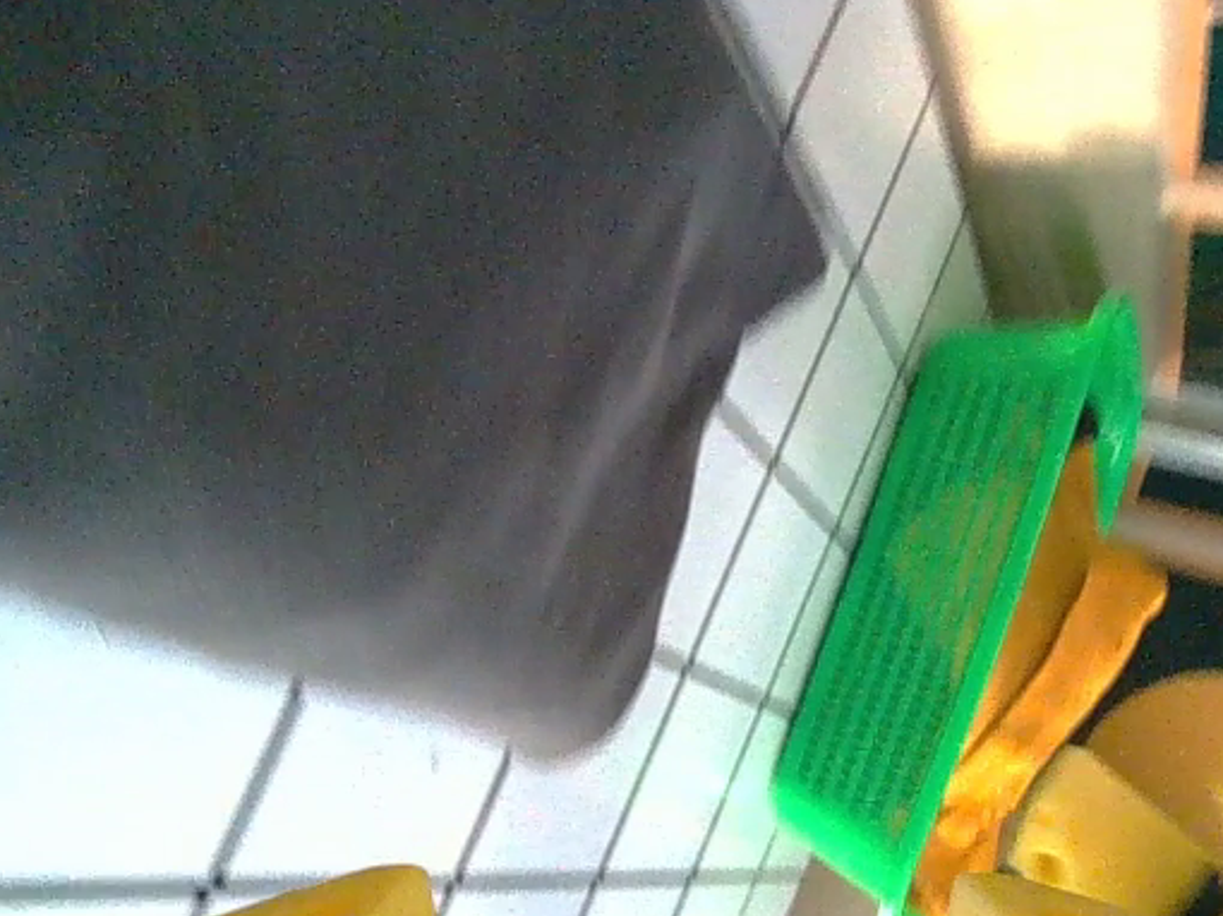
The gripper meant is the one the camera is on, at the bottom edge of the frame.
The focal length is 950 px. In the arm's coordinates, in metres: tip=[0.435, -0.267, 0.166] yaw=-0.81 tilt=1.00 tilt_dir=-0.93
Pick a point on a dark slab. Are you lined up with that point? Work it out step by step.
Dark slab: pixel (322, 324)
Where the gripper would land, going straight down: (74, 579)
Offset right in the picture ≈ 0.049 m
Offset up in the picture ≈ 0.028 m
Picture right, in the arm's axes = (cos(yaw), sin(yaw)) = (cos(-0.81), sin(-0.81)) = (0.689, -0.724)
Picture up, in the arm's axes = (-sin(yaw), cos(yaw)) = (0.724, 0.689)
Move = offset right · picture right + offset up · picture up = 0.049 · (0.689, -0.724) + 0.028 · (0.724, 0.689) = (0.054, -0.016) m
Target = tip + move = (0.435, -0.267) + (0.054, -0.016) = (0.489, -0.283) m
Length of the move = √(0.054² + (-0.016)²) = 0.056 m
Lined up (within 0.02 m)? 0.056 ≥ 0.02, so no
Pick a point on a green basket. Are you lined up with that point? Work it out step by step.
Green basket: pixel (958, 588)
Where the gripper would land, going straight down: (74, 579)
Offset right in the picture ≈ 0.373 m
Offset up in the picture ≈ -0.192 m
Picture right, in the arm's axes = (cos(yaw), sin(yaw)) = (cos(-0.81), sin(-0.81)) = (0.689, -0.724)
Picture up, in the arm's axes = (-sin(yaw), cos(yaw)) = (0.724, 0.689)
Move = offset right · picture right + offset up · picture up = 0.373 · (0.689, -0.724) + (-0.192) · (0.724, 0.689) = (0.118, -0.402) m
Target = tip + move = (0.435, -0.267) + (0.118, -0.402) = (0.553, -0.669) m
Length of the move = √(0.118² + (-0.402)²) = 0.419 m
Lined up (within 0.02 m)? 0.419 ≥ 0.02, so no
